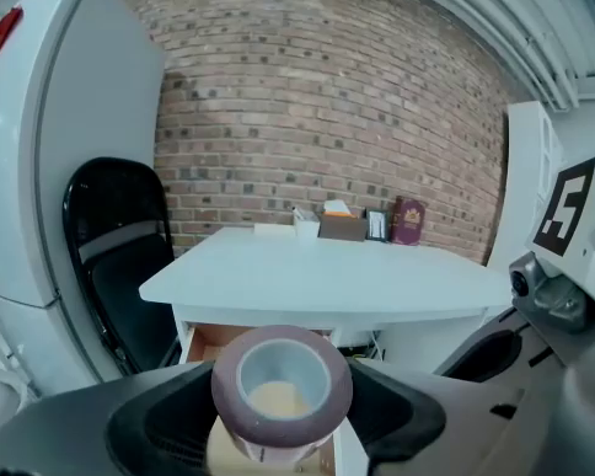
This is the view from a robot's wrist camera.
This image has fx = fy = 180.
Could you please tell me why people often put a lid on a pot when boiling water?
A lid traps heat and steam, so the water boils sooner and uses less energy.
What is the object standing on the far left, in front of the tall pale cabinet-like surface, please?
It is a black folding chair.
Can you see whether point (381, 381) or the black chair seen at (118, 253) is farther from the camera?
black chair seen at (118, 253)
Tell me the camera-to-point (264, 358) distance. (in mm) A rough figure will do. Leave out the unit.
91
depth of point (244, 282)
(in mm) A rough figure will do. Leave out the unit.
294
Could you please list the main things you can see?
Desk, folding chair, brick wall, open drawer, gripper, ring-shaped object, small desktop items.
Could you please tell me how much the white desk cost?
I'm afraid the photo can't tell me what the desk cost.
